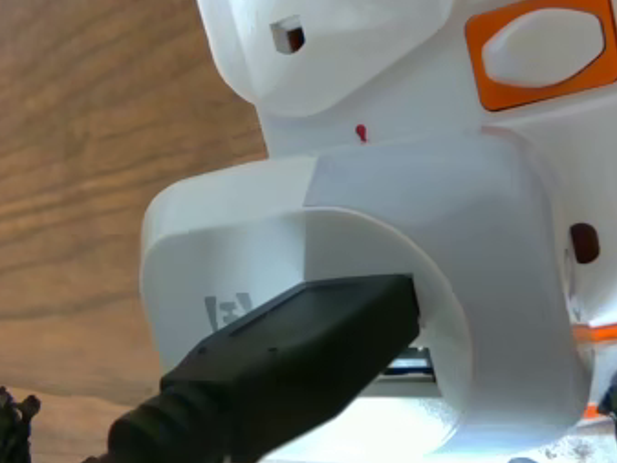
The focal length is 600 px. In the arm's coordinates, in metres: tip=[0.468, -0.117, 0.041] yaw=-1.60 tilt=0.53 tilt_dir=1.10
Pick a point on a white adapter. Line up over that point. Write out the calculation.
White adapter: pixel (418, 11)
Going straight down, the gripper lands at: (299, 427)
Gap right in the picture: about 0.010 m
Gap up in the picture: about 0.064 m
Picture right, in the arm's axes = (cos(yaw), sin(yaw)) = (cos(-1.60), sin(-1.60)) = (-0.029, -1.000)
Picture up, in the arm's axes = (-sin(yaw), cos(yaw)) = (1.000, -0.029)
Move = gap right * picture right + gap up * picture up = 0.010 * (-0.029, -1.000) + 0.064 * (1.000, -0.029) = (0.064, -0.012) m
Goal = tip + move = (0.468, -0.117) + (0.064, -0.012) = (0.532, -0.129) m
Length of the move = sqrt(0.064^2 + (-0.012)^2) = 0.065 m
Lined up already (within 0.02 m)? 0.065 >= 0.02, so no
